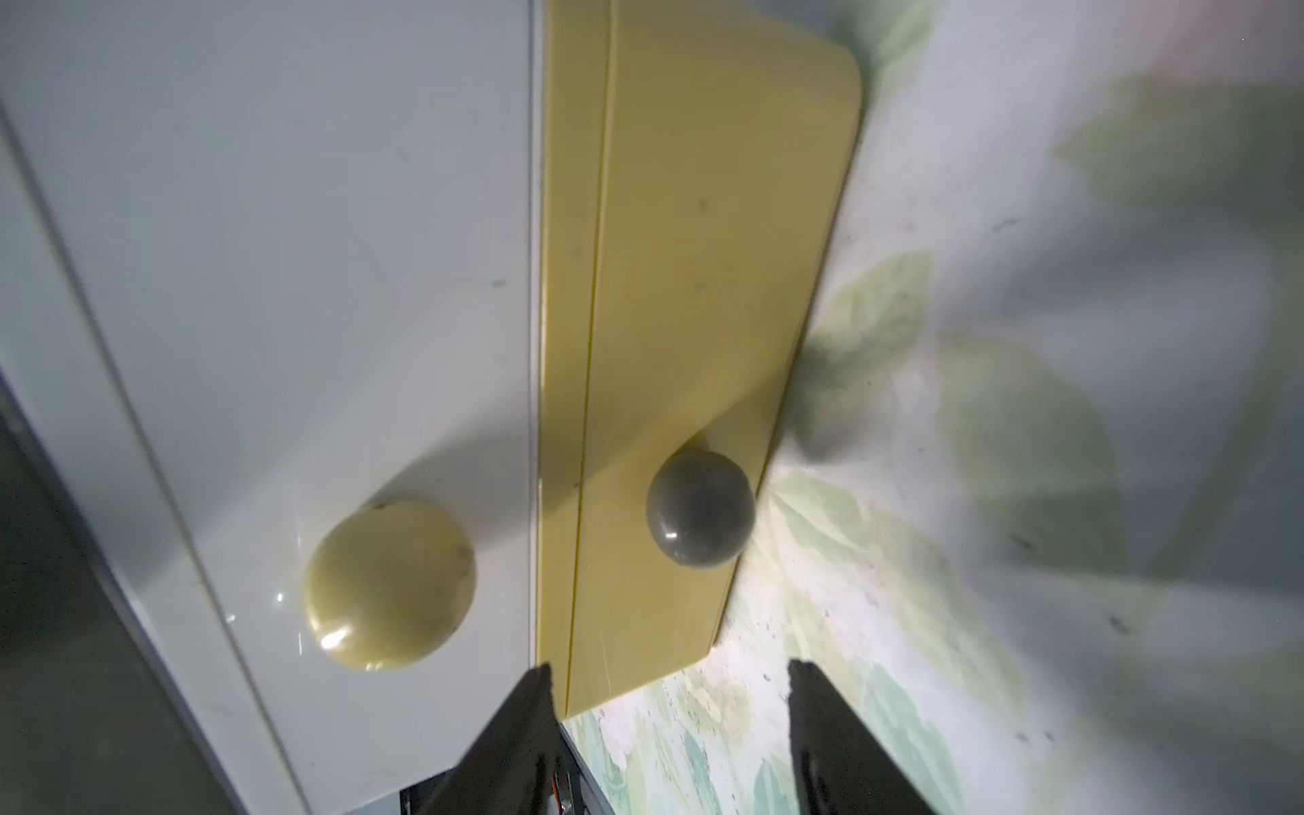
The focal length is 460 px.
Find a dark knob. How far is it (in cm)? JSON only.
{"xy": [700, 519], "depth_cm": 11.4}
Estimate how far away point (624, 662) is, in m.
0.160
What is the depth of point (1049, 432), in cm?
8.2
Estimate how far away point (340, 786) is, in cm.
12.4
